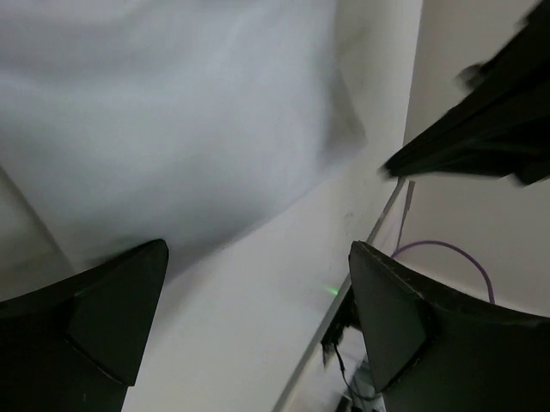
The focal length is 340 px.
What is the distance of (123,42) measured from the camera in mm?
121

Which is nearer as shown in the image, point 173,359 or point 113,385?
point 113,385

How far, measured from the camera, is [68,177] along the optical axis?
119mm

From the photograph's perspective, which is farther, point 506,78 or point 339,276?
point 339,276

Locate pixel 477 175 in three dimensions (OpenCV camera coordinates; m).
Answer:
(0.121, -0.020, 0.193)

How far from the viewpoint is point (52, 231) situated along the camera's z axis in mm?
120

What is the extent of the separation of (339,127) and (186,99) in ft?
0.646

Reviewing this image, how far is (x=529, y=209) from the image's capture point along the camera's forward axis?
0.600 metres

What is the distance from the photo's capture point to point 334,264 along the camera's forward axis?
17.62 inches

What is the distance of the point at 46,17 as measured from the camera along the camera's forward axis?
0.326 feet

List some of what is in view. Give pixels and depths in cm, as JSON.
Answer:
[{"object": "clothing", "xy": [172, 112], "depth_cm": 14.9}]

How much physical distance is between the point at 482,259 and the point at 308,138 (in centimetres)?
66.5

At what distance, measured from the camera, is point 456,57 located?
506 millimetres

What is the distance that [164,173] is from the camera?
0.156 meters

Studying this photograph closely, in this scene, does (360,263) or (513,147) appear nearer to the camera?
(360,263)

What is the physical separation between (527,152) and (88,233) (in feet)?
0.693

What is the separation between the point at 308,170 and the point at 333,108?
60 mm

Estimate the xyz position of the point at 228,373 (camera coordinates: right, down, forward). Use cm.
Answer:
(-3.3, 13.6, 27.7)
